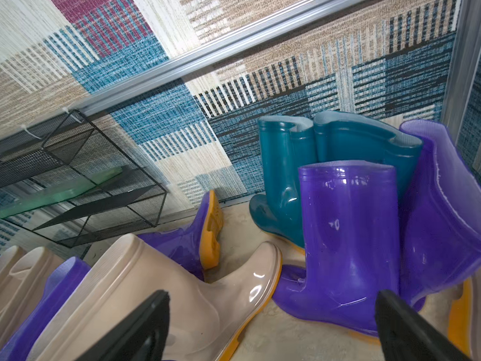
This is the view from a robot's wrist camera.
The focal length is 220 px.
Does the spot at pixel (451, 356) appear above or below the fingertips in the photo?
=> Below.
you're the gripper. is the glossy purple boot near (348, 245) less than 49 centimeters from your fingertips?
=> Yep.
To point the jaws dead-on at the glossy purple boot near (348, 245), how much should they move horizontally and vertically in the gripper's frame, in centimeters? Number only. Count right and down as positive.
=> [11.1, 13.7]
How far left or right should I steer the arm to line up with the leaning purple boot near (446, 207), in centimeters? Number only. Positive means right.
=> 15.2
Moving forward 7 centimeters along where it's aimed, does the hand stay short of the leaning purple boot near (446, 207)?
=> Yep.
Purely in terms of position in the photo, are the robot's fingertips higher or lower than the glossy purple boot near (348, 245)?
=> Lower.
